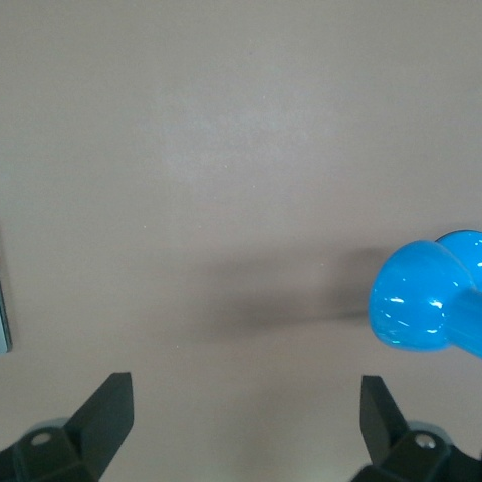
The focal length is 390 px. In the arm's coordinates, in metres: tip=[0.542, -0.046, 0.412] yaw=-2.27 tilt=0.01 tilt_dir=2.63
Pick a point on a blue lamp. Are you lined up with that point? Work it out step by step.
Blue lamp: pixel (440, 290)
Spot straight below the gripper: (266, 247)
Gap right in the picture ≈ 0.157 m
Gap up in the picture ≈ -0.006 m
Picture right, in the arm's axes = (cos(yaw), sin(yaw)) = (cos(-2.27), sin(-2.27)) = (-0.644, -0.765)
Picture up, in the arm's axes = (-sin(yaw), cos(yaw)) = (0.765, -0.644)
Move = gap right * picture right + gap up * picture up = 0.157 * (-0.644, -0.765) + (-0.006) * (0.765, -0.644) = (-0.106, -0.116) m
New position = tip + move = (0.542, -0.046) + (-0.106, -0.116) = (0.436, -0.162) m
Length of the move = sqrt((-0.106)^2 + (-0.116)^2) = 0.157 m
Lined up (within 0.02 m)? 0.157 >= 0.02, so no
